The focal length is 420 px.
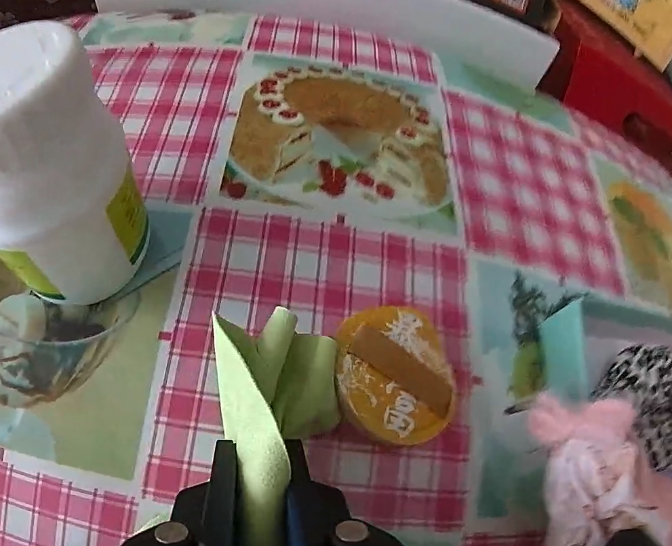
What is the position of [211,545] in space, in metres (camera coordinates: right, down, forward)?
(-0.022, 0.053, 0.066)

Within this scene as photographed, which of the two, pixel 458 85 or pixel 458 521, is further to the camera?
pixel 458 85

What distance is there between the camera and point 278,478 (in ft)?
0.291

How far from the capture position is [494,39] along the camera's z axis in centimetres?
30.2

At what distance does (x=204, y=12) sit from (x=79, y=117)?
8.80 inches

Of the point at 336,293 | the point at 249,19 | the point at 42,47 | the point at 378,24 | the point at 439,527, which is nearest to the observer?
the point at 42,47

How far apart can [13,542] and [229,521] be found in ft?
0.355

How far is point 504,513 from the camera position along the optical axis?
0.462ft

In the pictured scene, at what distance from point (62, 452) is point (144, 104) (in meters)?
0.180

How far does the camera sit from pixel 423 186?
0.207m

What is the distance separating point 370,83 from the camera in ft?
0.771

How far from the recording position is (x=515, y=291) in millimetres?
191

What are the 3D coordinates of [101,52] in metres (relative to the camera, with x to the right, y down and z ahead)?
(-0.140, -0.153, 0.214)

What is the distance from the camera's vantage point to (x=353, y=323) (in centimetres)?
14.7

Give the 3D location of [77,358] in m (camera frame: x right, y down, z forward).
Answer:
(-0.098, 0.030, 0.135)

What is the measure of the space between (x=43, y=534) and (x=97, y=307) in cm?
9.4

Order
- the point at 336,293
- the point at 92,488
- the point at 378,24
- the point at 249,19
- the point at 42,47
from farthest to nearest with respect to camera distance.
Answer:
the point at 378,24 → the point at 249,19 → the point at 336,293 → the point at 92,488 → the point at 42,47

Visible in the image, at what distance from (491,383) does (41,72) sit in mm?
188

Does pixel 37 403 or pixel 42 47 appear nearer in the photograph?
pixel 42 47

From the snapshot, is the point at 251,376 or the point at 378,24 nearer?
the point at 251,376

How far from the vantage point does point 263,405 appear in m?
0.099

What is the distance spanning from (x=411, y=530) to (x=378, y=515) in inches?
0.61

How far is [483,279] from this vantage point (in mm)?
190
